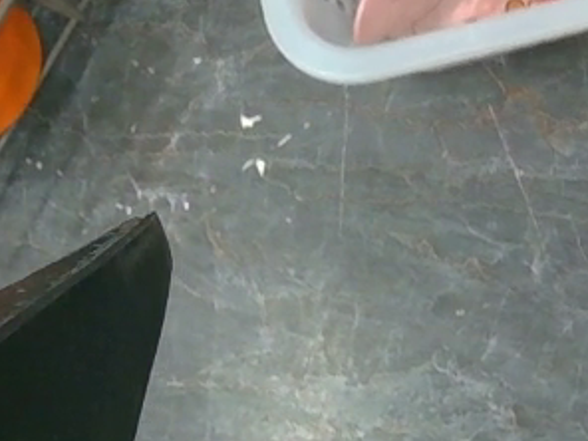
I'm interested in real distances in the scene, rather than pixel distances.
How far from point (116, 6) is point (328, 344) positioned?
0.727 ft

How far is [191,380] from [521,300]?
0.159m

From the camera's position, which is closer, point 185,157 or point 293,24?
point 293,24

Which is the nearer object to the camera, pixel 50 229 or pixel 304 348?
pixel 304 348

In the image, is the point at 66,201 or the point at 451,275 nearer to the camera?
the point at 451,275

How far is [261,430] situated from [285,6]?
0.194 m

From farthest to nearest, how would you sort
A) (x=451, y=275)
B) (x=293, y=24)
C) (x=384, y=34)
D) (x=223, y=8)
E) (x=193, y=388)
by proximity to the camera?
(x=223, y=8)
(x=193, y=388)
(x=451, y=275)
(x=384, y=34)
(x=293, y=24)

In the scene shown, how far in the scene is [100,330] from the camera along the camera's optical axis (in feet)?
0.407

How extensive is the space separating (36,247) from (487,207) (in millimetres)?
233

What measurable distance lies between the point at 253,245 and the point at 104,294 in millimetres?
300

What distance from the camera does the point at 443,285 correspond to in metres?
0.389

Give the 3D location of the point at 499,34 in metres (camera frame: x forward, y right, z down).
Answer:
(0.295, 0.073, -0.066)

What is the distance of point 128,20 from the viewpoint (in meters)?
0.475

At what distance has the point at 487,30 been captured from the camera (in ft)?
0.974

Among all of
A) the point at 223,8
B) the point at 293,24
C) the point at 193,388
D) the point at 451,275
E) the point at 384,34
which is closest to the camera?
the point at 293,24

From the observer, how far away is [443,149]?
401 mm

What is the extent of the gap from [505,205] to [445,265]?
3.9cm

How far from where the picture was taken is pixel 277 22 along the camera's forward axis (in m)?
0.323

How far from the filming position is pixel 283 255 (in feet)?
1.374

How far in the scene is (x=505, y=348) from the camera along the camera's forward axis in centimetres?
37.5

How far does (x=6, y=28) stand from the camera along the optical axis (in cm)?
40.6

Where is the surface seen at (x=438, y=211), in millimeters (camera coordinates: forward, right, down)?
(396, 68, -4)

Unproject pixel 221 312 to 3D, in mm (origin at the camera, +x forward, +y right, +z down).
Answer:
(424, -33, 43)
